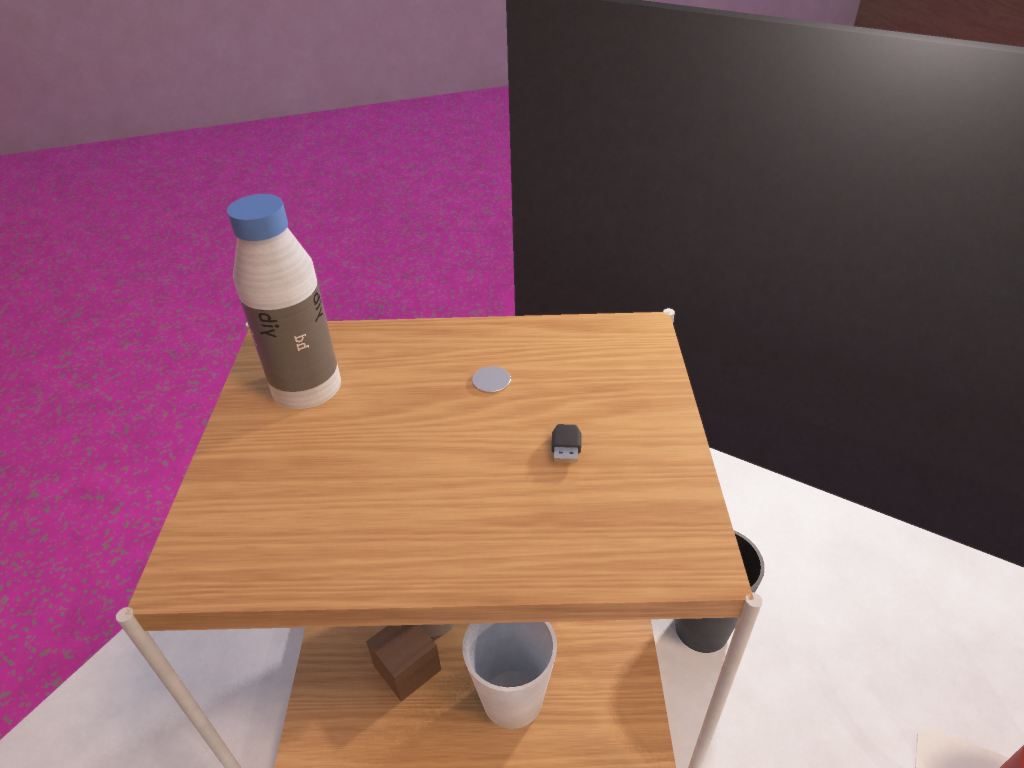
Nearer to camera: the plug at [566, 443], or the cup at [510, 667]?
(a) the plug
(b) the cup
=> (a) the plug
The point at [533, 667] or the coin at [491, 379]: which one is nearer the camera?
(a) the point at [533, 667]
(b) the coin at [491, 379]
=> (b) the coin at [491, 379]
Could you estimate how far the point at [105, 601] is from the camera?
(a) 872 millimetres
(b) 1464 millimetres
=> (b) 1464 millimetres
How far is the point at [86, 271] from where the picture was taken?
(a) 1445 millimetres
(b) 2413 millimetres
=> (b) 2413 millimetres
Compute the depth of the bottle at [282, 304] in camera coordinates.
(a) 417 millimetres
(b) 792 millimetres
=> (a) 417 millimetres
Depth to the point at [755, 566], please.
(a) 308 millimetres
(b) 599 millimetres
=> (b) 599 millimetres
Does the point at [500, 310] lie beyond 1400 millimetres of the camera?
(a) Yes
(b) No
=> (a) Yes
